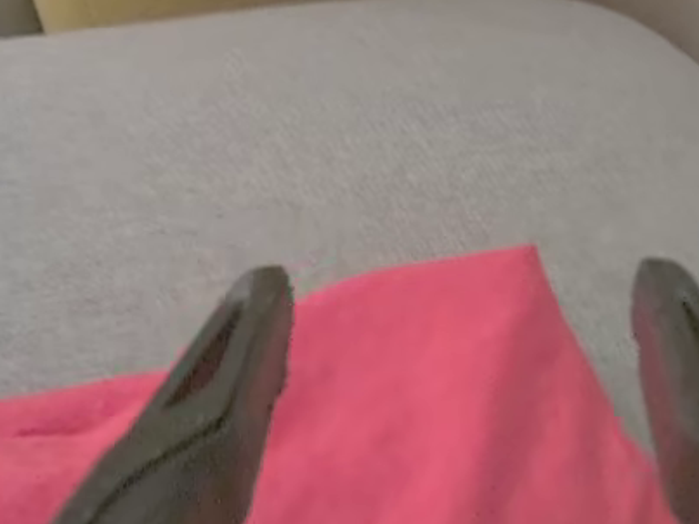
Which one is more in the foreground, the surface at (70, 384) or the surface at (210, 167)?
The surface at (70, 384).
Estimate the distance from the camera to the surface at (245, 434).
Approx. 9.0 cm.
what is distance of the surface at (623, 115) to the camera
Approx. 34.7 cm.
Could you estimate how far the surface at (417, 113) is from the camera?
Approx. 33.6 cm.
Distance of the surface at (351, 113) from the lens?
Approx. 33.4 cm.
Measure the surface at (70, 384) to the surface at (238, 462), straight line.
Approx. 16.3 cm.
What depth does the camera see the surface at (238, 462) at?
Approx. 8.9 cm.
